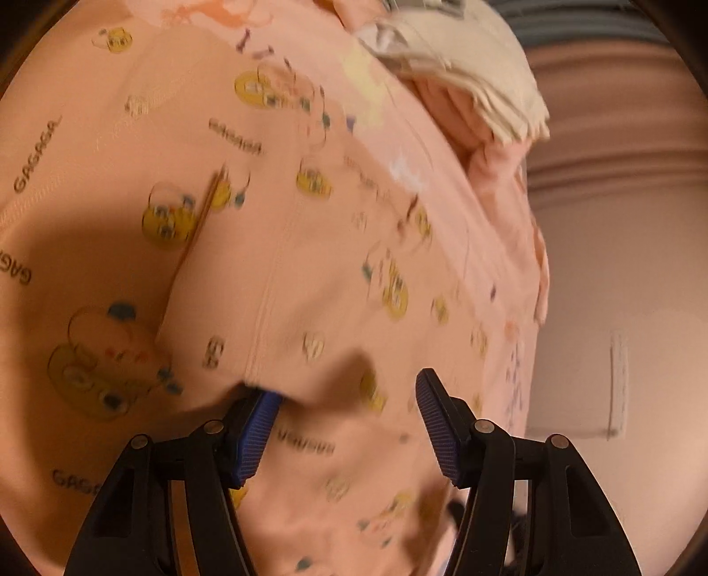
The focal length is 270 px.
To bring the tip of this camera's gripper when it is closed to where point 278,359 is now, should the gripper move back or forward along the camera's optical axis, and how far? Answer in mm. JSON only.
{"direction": "back", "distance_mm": 23}

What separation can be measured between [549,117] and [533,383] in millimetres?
1232

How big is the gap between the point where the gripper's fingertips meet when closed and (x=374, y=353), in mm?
28

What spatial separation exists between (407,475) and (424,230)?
0.203 m

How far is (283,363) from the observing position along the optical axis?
0.358 ft

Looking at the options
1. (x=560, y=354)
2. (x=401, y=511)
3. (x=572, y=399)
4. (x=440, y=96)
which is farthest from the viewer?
(x=560, y=354)

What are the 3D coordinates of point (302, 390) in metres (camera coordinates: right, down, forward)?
(-0.022, 0.038, 0.115)

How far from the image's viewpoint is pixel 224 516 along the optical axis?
0.141 ft

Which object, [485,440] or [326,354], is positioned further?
[326,354]

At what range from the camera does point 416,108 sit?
242 millimetres

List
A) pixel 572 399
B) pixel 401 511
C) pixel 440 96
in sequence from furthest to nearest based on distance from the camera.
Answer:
pixel 572 399 → pixel 440 96 → pixel 401 511

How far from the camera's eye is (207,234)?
0.091 m

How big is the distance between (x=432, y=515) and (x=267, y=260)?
25.1cm

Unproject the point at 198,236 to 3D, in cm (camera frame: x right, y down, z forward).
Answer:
(-5.8, -2.5, 8.9)

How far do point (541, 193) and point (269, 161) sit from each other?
164.9 centimetres

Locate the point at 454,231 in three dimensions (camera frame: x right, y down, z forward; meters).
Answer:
(0.116, -0.083, 0.292)

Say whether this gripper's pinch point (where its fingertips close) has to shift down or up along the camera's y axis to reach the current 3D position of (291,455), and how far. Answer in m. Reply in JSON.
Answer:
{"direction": "down", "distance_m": 0.034}

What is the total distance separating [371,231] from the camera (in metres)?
0.174

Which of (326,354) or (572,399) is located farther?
(572,399)

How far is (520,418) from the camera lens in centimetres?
57.3

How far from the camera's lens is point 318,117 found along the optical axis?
0.151 m

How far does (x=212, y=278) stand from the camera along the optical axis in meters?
0.090

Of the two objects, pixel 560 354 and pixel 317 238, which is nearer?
pixel 317 238

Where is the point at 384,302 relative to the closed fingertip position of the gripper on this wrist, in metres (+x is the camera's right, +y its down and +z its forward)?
(0.019, -0.035, 0.038)

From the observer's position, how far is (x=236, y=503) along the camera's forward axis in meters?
0.083

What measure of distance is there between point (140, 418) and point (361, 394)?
10.9 centimetres

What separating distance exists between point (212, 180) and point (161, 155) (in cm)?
2.8
